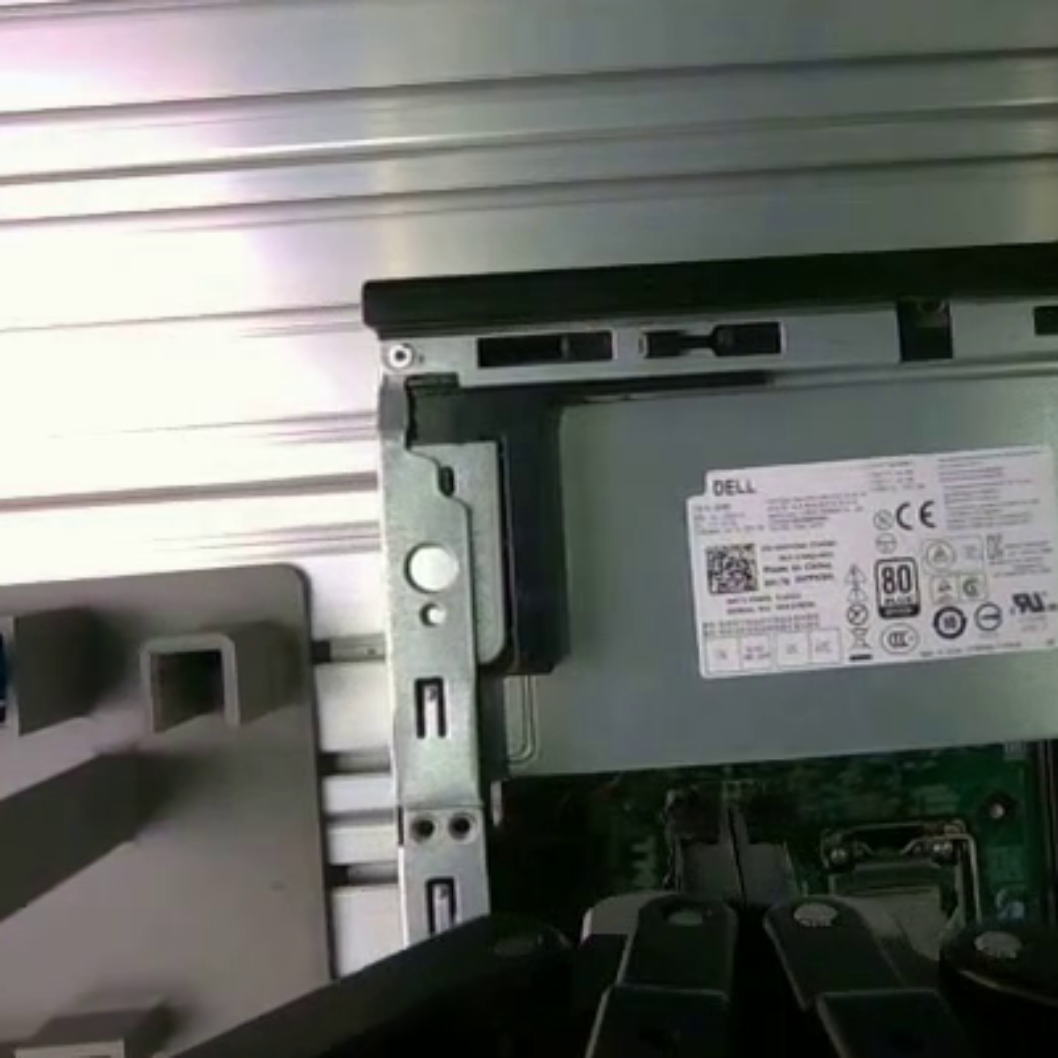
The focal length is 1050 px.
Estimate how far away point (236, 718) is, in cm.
32.4
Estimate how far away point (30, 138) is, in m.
0.38
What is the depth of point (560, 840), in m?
0.35
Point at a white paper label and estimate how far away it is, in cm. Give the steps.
Position in the image: (890, 560)
Opposite edges: (870, 461), (886, 664)
Size in the image = sqrt((886 - 870)^2 + (664 - 461)^2) = 204 px
True size: about 4.2 cm
Distance = focal length * true size / size in the image = 1050 * 4.2 / 204 = 21.6 cm
